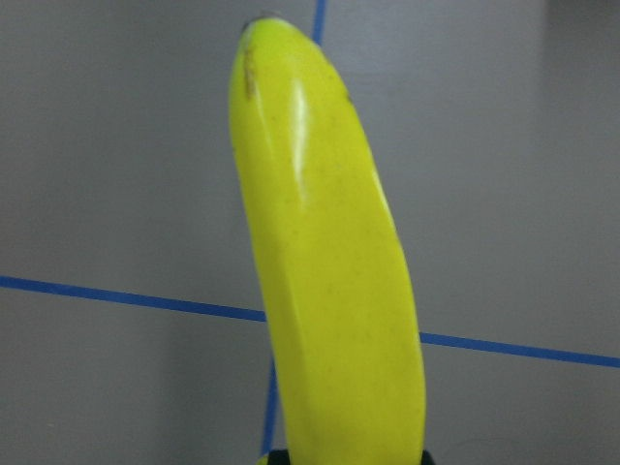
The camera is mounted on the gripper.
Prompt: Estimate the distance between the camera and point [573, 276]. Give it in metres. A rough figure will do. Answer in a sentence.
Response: The camera is 0.46 meters from point [573, 276].

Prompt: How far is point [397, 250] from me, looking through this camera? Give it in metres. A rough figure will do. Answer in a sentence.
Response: I'd estimate 0.12 meters.

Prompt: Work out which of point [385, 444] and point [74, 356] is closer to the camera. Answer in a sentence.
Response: The closer one is point [385, 444].

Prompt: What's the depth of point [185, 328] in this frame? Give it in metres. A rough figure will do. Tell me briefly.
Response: Looks like 0.42 meters.

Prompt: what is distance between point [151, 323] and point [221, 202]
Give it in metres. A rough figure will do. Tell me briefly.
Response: roughly 0.13 meters

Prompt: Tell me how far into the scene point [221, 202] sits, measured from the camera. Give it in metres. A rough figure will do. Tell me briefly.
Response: Around 0.43 meters.

